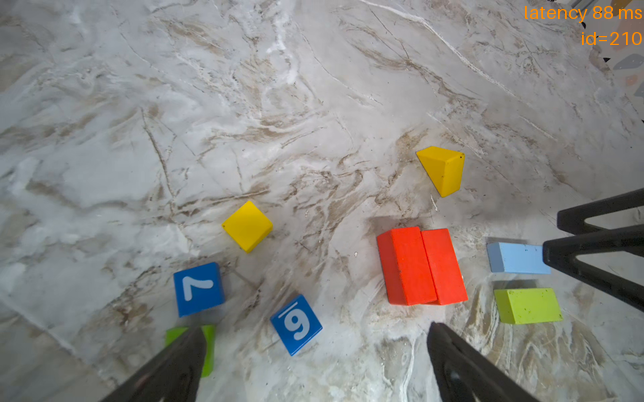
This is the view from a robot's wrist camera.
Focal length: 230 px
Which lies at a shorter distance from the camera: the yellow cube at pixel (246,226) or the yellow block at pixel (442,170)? Looking at the yellow cube at pixel (246,226) and the yellow block at pixel (442,170), what sits nearer the lens is the yellow cube.
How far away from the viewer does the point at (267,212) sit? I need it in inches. The point at (267,212) sits 8.3 in from the camera.
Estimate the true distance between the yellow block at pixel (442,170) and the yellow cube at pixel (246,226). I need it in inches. The vector from the yellow block at pixel (442,170) to the yellow cube at pixel (246,226) has a length of 8.2 in.
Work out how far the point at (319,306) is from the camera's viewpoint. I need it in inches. The point at (319,306) is at a depth of 7.7 in.
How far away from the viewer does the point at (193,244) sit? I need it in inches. The distance from the camera to the point at (193,244) comes out to 7.4 in.
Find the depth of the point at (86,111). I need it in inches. Looking through the camera, the point at (86,111) is about 8.0 in away.
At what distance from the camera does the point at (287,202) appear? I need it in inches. The point at (287,202) is at a depth of 8.6 in.
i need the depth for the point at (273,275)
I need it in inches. The depth of the point at (273,275) is 7.7 in.
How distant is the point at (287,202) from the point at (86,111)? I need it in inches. distance from the point at (86,111) to the point at (287,202) is roughly 7.6 in
